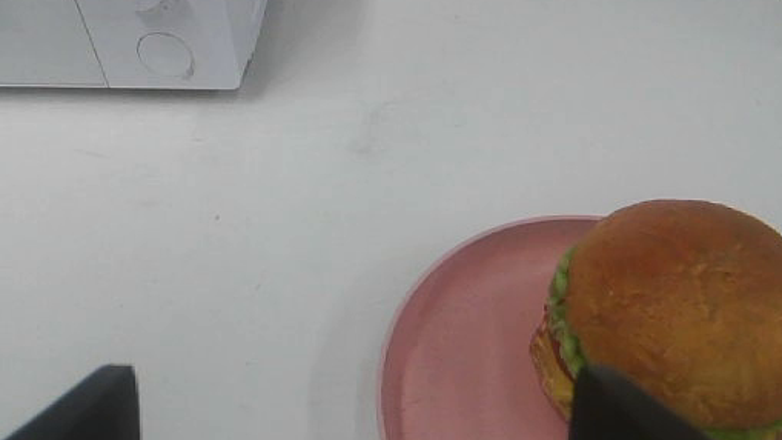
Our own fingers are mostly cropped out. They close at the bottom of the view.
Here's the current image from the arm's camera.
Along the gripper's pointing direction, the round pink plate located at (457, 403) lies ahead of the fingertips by 215 millimetres.
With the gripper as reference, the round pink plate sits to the right.
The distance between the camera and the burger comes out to 302 millimetres.
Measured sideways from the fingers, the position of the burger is 135 millimetres right.
